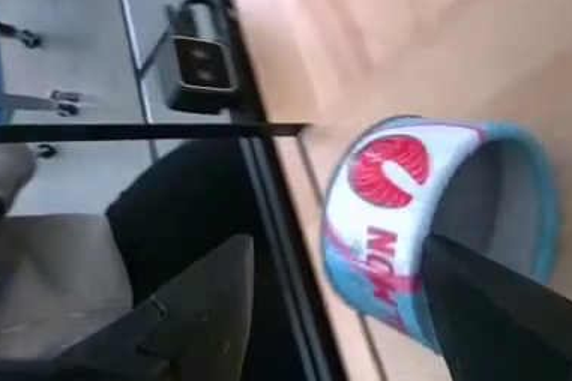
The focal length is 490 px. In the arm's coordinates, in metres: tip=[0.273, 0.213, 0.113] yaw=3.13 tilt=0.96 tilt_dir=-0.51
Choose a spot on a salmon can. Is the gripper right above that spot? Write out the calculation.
Salmon can: at (479, 168)
Going straight down, the gripper lands at: (381, 247)
Gap right in the picture ≈ 0.000 m
Gap up in the picture ≈ 0.020 m
Picture right, in the arm's axes = (cos(yaw), sin(yaw)) = (cos(3.13), sin(3.13)) = (-1.000, 0.012)
Picture up, in the arm's axes = (-sin(yaw), cos(yaw)) = (-0.012, -1.000)
Move = gap right * picture right + gap up * picture up = 0.000 * (-1.000, 0.012) + 0.020 * (-0.012, -1.000) = (0.000, -0.020) m
Target = tip + move = (0.273, 0.213) + (0.000, -0.020) = (0.273, 0.193) m
Distance to move = sqrt(0.000^2 + (-0.020)^2) = 0.02000 m
Lined up (within 0.02 m)? 0.02000 >= 0.02, so no
